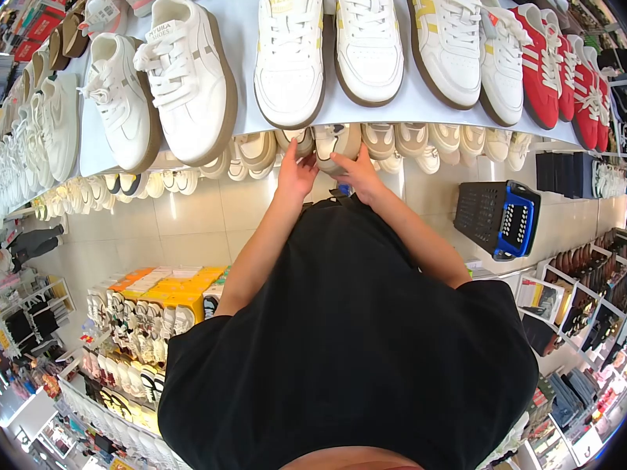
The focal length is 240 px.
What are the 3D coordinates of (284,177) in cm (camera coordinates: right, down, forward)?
(-6.2, -12.2, 50.6)

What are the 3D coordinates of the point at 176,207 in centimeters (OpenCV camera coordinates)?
(-97.2, -18.8, 152.1)

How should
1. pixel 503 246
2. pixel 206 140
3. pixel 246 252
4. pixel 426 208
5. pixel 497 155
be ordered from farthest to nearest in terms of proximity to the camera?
pixel 426 208 > pixel 503 246 > pixel 497 155 > pixel 246 252 > pixel 206 140

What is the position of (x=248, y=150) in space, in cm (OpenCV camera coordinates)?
(-15.2, -19.8, 53.2)

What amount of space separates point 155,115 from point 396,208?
44.0 centimetres

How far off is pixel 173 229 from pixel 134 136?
5.185 feet

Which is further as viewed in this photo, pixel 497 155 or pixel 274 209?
pixel 497 155

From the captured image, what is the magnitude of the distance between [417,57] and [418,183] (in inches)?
50.67

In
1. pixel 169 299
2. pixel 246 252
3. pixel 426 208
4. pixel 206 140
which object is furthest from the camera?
pixel 426 208

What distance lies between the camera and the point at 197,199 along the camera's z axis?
1485mm

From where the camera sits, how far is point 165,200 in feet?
4.995

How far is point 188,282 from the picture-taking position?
52.90 inches

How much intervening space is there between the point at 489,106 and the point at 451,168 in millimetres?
1389

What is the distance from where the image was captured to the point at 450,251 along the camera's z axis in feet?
1.302

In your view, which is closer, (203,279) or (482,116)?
(482,116)

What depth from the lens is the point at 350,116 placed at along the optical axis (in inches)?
10.44

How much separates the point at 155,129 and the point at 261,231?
0.280 m

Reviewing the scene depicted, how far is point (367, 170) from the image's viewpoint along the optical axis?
47.8 cm

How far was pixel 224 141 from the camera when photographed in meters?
0.257

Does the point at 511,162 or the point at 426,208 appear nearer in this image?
the point at 511,162

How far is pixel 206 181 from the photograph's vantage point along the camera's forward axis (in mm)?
1445

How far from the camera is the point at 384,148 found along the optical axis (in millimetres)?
529

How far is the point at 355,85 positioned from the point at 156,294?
1.483 meters
